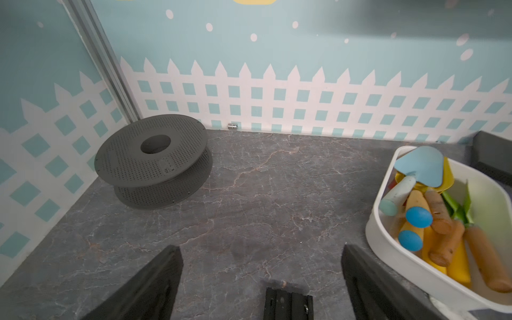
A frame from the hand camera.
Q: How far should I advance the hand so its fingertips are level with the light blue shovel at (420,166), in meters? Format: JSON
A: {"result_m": 0.230}
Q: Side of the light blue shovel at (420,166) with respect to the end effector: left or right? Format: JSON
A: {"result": "right"}
